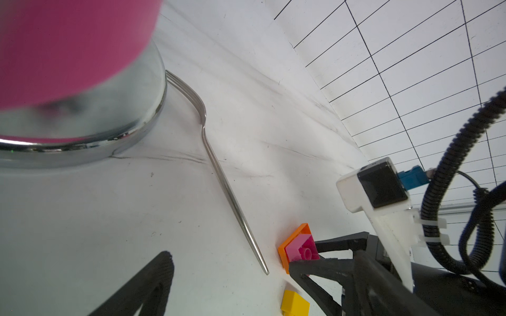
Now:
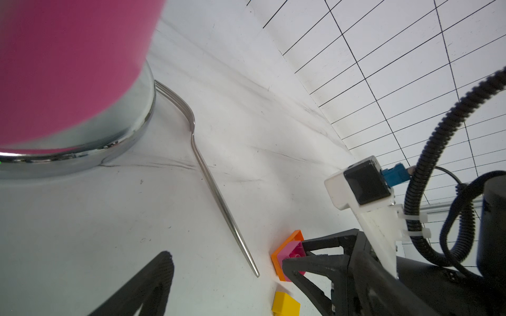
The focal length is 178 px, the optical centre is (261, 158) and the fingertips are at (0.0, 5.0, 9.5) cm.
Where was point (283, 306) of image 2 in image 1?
[293, 305]
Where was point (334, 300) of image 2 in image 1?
[345, 305]
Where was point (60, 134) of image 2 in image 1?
[70, 123]
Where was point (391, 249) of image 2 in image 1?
[405, 255]
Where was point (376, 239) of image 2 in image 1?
[391, 244]
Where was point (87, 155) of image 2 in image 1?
[98, 146]
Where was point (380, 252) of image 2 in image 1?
[395, 258]
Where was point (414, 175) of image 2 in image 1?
[434, 179]
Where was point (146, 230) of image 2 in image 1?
[156, 224]
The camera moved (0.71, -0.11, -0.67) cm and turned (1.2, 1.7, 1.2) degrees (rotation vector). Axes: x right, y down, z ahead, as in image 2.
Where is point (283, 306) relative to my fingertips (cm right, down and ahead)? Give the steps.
In image 1: (293, 305)
Lens distortion: small
Corrected for the turn = (293, 305) rotated by (-1.2, -1.7, -1.2) degrees = (291, 310)
Parallax in x = 291 − 283 = 8 px, too small to triangulate
Estimated depth ≈ 19.9 cm
Right of the camera ≈ 2.4 cm
Down from the camera ≈ 15.5 cm
From the fingertips = (right, down, depth) − fingertips = (2.4, 15.5, 19.9) − (0.0, 5.0, 9.5) = (2.4, 10.5, 10.4) cm
Would closing now pinch that exact spot? no
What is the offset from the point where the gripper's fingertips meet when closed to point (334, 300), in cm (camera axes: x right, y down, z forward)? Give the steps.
In image 1: (345, 305)
Lens distortion: small, but non-square pixels can throw off triangulation
Estimated depth ≈ 15.6 cm
Right of the camera ≈ 6.4 cm
Down from the camera ≈ 11.6 cm
From the fingertips = (right, down, depth) − fingertips = (6.4, 11.6, 15.6) − (0.0, 5.0, 9.5) = (6.4, 6.6, 6.1) cm
Would closing now pinch that exact spot? no
